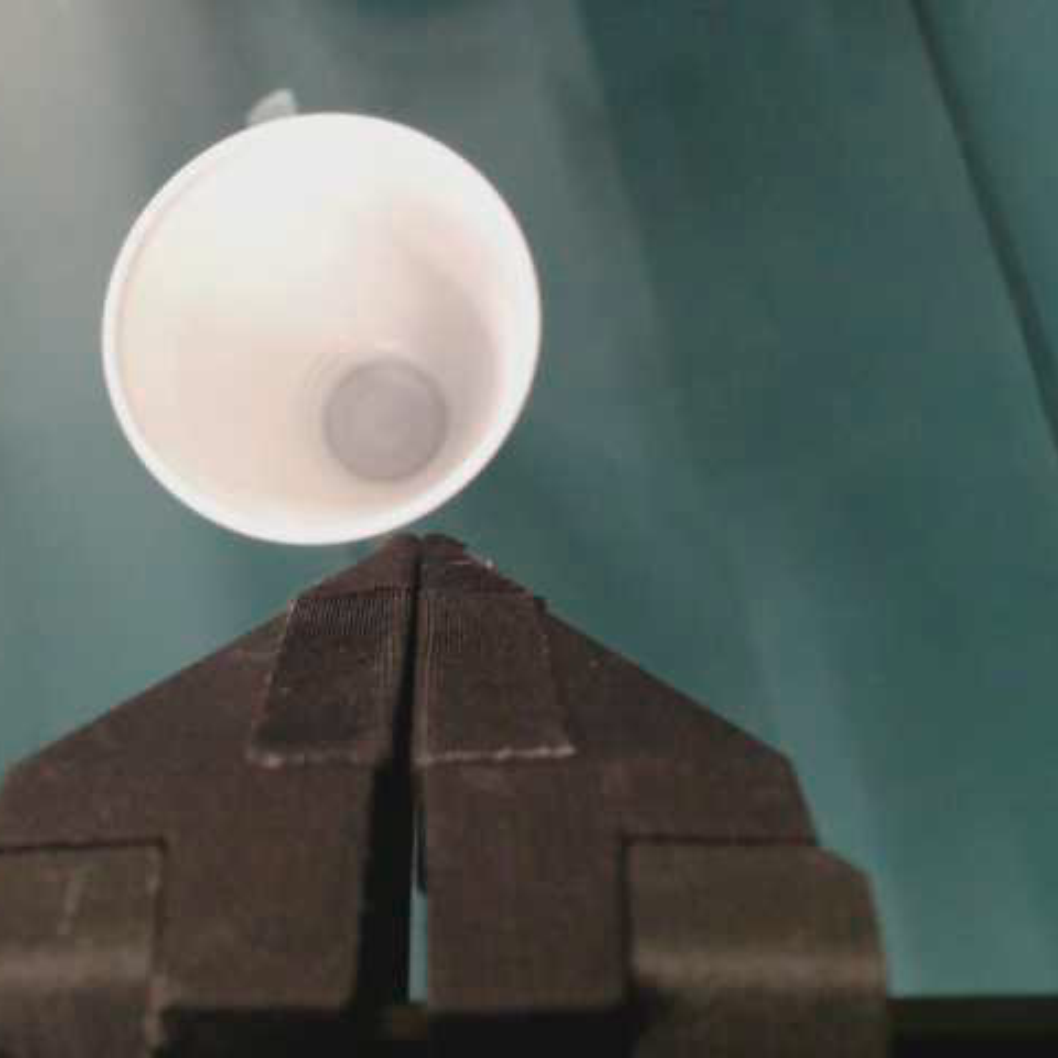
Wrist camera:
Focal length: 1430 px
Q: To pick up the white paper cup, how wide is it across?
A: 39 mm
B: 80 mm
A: B
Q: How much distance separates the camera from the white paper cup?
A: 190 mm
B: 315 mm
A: B
